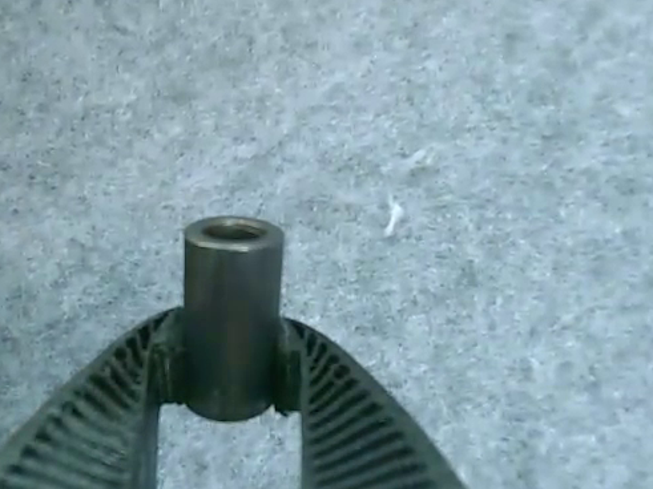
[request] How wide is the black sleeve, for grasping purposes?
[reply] About 1.8 cm.
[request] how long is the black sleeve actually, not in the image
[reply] About 3.9 cm.
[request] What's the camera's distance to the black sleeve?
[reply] About 10.7 cm.
